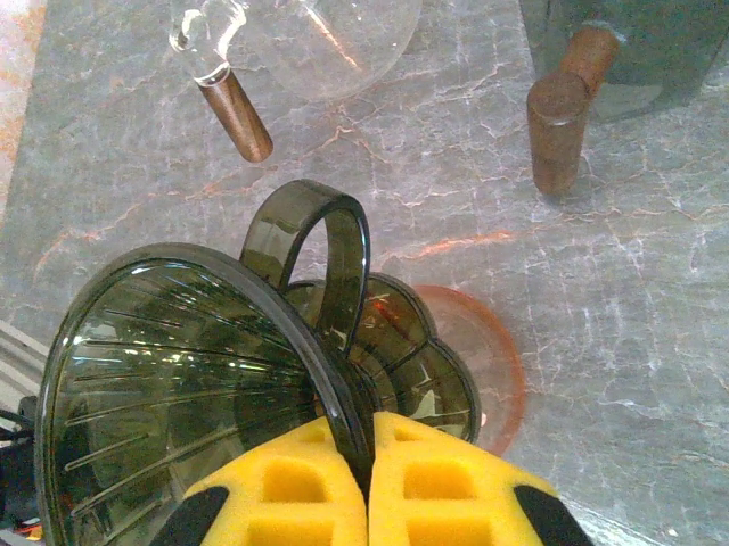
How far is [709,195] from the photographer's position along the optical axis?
0.651 feet

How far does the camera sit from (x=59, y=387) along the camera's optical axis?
116 mm

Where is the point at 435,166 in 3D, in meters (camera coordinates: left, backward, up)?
(-0.039, -0.262, 0.061)

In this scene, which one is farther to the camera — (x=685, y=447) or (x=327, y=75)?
(x=327, y=75)

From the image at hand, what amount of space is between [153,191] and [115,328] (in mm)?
305

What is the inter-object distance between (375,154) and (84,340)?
0.206 metres

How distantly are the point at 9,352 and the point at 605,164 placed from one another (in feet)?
1.941

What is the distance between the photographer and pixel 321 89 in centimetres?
30.7

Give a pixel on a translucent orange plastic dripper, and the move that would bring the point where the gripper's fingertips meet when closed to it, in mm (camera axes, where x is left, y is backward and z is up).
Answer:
(492, 361), offset (-66, -144, -14)

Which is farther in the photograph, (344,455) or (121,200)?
(121,200)

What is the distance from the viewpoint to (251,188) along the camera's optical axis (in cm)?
33.1

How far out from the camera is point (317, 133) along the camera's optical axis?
1.005 ft

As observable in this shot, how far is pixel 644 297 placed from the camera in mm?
207

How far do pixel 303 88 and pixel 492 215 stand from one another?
167mm

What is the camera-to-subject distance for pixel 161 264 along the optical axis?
99mm

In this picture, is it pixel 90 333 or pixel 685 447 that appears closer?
pixel 90 333

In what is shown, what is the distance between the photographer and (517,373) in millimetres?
231

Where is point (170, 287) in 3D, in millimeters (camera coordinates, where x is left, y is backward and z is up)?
(50, -111, -4)
